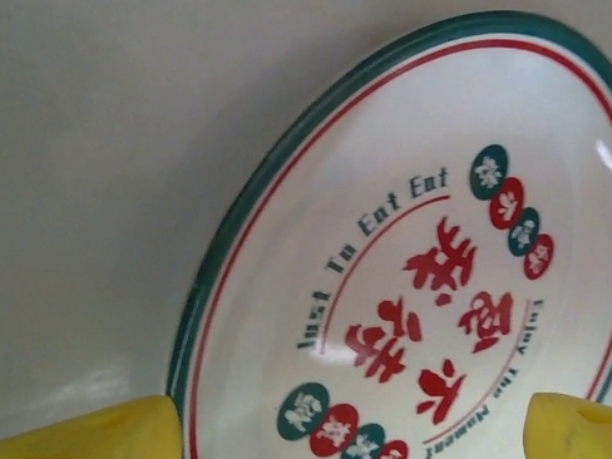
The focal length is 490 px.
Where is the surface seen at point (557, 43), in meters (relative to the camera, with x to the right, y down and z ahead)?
(0.067, -0.049, 0.126)

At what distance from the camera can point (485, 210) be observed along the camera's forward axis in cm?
14.3

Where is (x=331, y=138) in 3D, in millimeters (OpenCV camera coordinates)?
(6, -20, 108)

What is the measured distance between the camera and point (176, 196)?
10.5 cm

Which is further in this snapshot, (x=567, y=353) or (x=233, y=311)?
(x=567, y=353)

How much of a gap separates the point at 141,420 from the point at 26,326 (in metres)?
0.031

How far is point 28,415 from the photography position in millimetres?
100

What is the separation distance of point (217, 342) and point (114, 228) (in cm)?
3.1

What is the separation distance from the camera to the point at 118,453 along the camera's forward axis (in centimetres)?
7.4

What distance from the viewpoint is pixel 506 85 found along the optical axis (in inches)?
4.97

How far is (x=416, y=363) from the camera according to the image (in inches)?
5.81

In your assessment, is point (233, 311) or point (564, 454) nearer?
point (564, 454)

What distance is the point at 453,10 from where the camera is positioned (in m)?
0.128

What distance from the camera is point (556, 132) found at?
0.474ft

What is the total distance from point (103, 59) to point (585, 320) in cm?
18.6

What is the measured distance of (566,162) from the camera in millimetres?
153

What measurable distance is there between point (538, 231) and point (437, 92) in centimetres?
7.0

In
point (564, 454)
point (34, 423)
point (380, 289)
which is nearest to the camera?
point (564, 454)

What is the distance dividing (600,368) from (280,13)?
19.0 centimetres

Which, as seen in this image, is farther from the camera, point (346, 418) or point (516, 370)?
point (516, 370)

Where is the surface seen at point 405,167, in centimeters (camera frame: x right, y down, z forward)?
(2.5, -1.6, 12.3)

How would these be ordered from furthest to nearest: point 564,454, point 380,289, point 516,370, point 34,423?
point 516,370 → point 380,289 → point 34,423 → point 564,454

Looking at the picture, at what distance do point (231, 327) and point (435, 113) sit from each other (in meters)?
0.071
